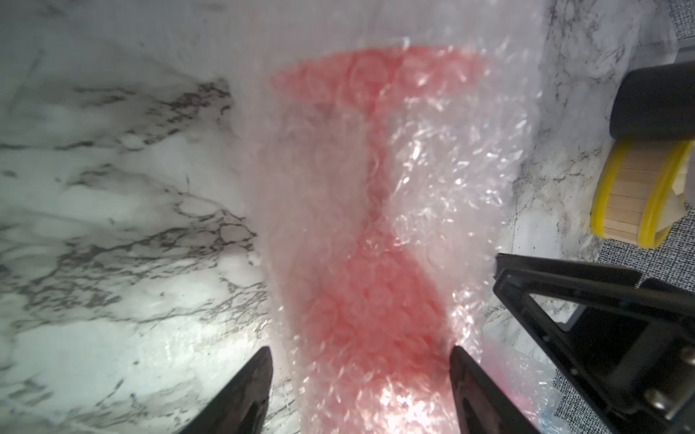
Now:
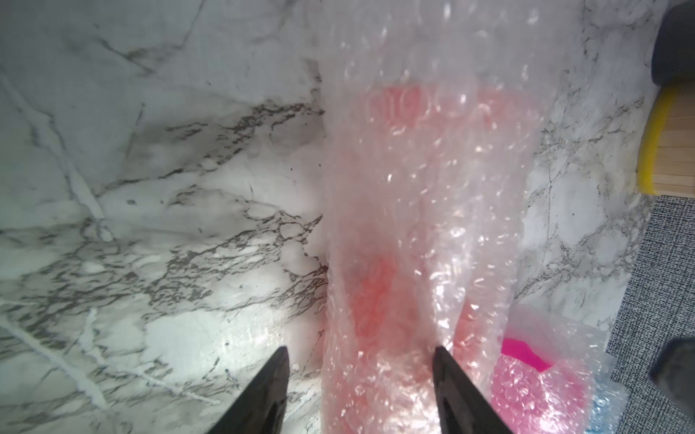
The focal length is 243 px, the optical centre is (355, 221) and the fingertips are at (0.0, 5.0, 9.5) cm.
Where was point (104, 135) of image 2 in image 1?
out of view
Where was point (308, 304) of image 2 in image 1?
[248, 320]
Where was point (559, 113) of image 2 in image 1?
[530, 148]
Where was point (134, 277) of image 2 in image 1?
[5, 272]
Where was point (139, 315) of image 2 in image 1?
[7, 321]
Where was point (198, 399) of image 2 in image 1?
[86, 431]
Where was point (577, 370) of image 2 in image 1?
[528, 410]
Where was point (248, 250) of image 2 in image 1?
[176, 251]
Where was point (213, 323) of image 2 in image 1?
[118, 337]
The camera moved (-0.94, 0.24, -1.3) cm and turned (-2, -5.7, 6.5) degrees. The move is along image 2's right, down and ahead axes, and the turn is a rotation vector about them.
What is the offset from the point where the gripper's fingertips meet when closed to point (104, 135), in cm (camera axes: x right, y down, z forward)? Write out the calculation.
Match in image 1: out of view, so can't triangulate
Estimated depth ≈ 9.1 cm
Right of the camera ≈ -9.4 cm
Down from the camera ≈ -3.0 cm
Offset = (right, down, depth) − fingertips = (-9.4, -3.0, 9.1) − (0.0, 5.0, 9.5) = (-9.4, -8.0, -0.4) cm
If I closed now, would that point be between the fingertips? no
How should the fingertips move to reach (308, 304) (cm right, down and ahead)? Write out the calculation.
Match in image 1: (248, 320)
Lens distortion: small
Without the rotation = (248, 320) rotated by (2, 5.7, -6.5) degrees = (288, 317)
Disparity in x = 288 − 308 = -20 px
Pixels from centre = 288 − 355 = -67 px
Depth = (focal length × move right − pixels from centre × move ahead) ÷ disparity = (243 × (-0.94) − (-67) × (-1.3)) ÷ (-20) = (-228.42 − 87.1) ÷ (-20) = -315.52 ÷ (-20) = 15.8 cm
Right of the camera ≈ -3.1 cm
Down from the camera ≈ 5.1 cm
Offset = (right, down, depth) − fingertips = (-3.1, 5.1, 15.8) − (0.0, 5.0, 9.5) = (-3.1, 0.1, 6.3) cm
If I closed now, would that point be between the fingertips? no
